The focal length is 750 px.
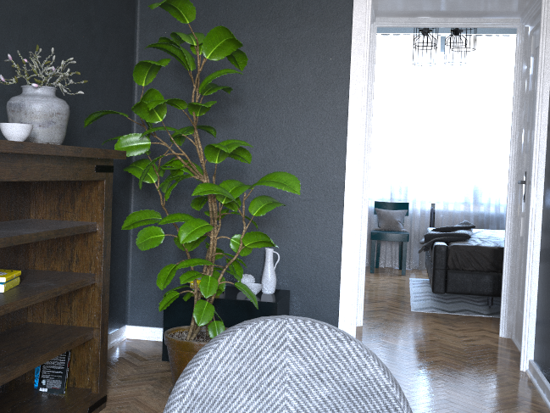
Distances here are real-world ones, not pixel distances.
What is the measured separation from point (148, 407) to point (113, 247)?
1358 mm

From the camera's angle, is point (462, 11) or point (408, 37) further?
point (408, 37)

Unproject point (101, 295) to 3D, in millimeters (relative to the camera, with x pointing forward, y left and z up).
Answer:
(3306, 767, -393)

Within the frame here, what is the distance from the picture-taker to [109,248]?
3369mm

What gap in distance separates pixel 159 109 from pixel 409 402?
186 cm

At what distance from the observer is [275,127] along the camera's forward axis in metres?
4.62

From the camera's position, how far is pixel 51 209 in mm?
3389

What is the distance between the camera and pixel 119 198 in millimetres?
4592

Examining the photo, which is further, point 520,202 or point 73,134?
point 520,202

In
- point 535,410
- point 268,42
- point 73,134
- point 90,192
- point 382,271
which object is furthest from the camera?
point 382,271

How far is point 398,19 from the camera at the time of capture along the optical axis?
17.6ft

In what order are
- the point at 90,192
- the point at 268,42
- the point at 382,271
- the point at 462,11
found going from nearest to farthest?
the point at 90,192, the point at 268,42, the point at 462,11, the point at 382,271

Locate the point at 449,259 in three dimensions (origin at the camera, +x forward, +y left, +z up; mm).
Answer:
(6280, -1455, -438)

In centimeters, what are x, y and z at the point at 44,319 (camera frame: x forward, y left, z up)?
(342, 105, -51)

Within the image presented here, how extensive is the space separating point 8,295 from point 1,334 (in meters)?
0.52

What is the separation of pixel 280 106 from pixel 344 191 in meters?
0.65

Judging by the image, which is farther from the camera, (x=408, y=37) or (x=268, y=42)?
(x=408, y=37)

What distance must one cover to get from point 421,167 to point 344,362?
7632mm

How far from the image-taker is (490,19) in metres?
5.25

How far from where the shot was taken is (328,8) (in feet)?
14.9

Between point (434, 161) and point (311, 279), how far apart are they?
513 cm

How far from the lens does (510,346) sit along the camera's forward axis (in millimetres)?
5048

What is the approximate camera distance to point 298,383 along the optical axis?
58.9 inches
